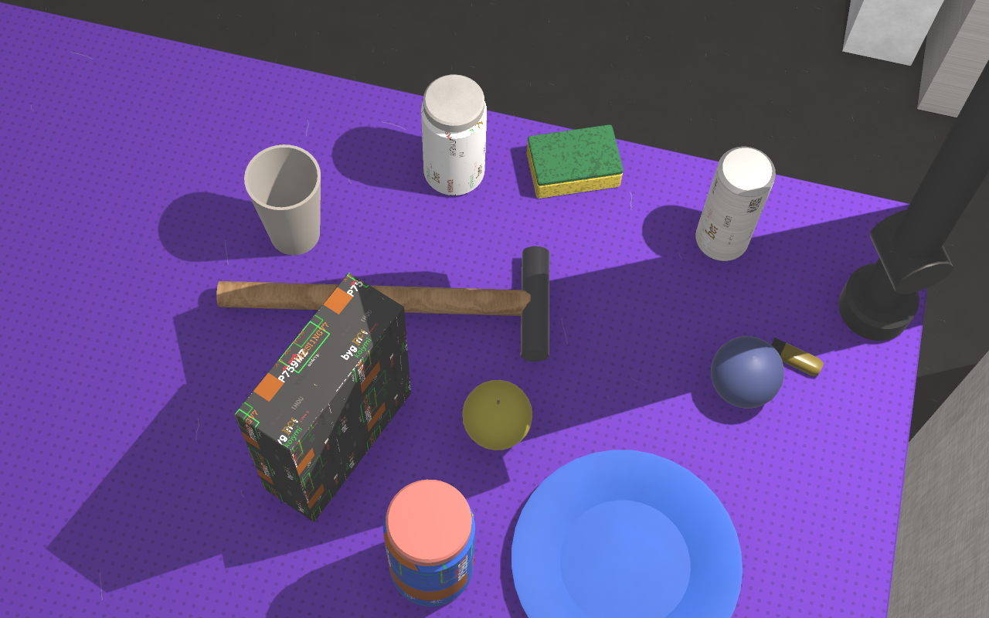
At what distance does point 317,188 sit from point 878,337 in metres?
0.55

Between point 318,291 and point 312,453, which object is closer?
point 312,453

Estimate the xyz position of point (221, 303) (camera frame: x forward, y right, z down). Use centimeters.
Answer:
(129.8, -25.9, -0.5)

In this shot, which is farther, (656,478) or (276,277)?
(276,277)

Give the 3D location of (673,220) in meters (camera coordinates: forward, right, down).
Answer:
(1.368, 0.179, -0.089)

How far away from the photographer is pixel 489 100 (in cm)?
250.5

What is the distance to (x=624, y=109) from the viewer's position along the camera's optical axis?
250.4cm

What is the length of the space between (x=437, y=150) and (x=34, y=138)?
16.73 inches

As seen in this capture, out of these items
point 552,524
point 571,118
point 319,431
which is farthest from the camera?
point 571,118

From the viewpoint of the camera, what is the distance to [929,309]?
2343 mm

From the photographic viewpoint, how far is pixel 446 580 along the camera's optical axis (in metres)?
1.12

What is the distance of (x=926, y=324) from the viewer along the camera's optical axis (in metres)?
2.33

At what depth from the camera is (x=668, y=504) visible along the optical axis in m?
1.23

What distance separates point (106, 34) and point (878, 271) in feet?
2.72

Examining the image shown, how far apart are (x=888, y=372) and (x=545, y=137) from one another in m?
0.41

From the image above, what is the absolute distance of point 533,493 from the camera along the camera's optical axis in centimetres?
122.4

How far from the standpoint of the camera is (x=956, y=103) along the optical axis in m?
2.48

